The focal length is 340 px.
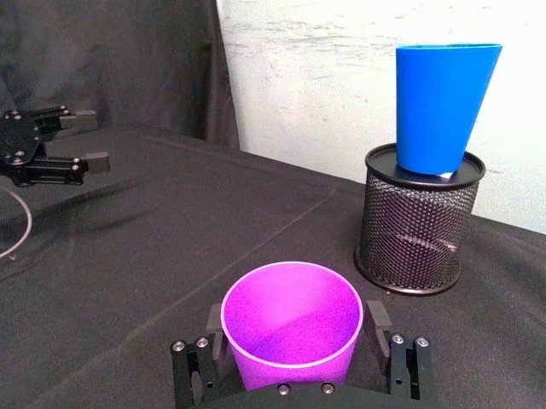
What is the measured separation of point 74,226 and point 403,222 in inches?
13.86

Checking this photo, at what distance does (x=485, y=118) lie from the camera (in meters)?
0.55

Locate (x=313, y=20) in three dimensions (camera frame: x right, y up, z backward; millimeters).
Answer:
(86, 386, -699)

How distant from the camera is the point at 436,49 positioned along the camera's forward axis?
0.19 meters

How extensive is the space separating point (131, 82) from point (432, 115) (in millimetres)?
733

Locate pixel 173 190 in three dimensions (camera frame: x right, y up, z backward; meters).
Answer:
(-0.134, 0.020, -0.456)

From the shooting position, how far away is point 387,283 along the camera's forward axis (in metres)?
0.27

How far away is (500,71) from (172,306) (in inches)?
22.51

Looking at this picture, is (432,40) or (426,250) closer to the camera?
(426,250)

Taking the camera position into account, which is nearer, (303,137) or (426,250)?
(426,250)

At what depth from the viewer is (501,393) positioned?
0.19 m

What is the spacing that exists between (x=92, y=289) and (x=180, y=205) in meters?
0.15

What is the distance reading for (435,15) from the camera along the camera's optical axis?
21.35 inches

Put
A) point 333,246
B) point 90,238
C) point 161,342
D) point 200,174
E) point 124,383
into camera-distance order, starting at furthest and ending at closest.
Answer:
point 200,174 → point 90,238 → point 333,246 → point 161,342 → point 124,383

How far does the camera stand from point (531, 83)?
19.37 inches

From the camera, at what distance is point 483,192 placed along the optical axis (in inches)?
23.50

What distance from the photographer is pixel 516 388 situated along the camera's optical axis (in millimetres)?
193

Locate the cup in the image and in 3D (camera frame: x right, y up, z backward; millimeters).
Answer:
(291, 319), at (10, -58, -170)
